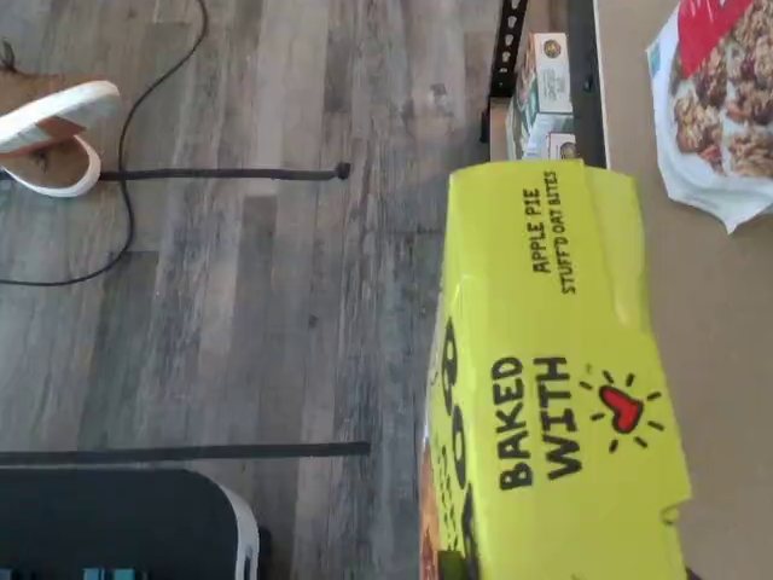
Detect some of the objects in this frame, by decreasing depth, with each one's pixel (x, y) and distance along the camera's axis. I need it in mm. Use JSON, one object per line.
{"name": "brown shoe", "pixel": [69, 168], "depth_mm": 1189}
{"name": "brown shoe", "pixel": [36, 111], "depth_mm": 1055}
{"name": "white cardboard box", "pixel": [558, 146], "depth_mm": 903}
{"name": "black metal shelf", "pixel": [586, 97], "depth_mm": 432}
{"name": "granola bag", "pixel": [710, 65], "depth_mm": 327}

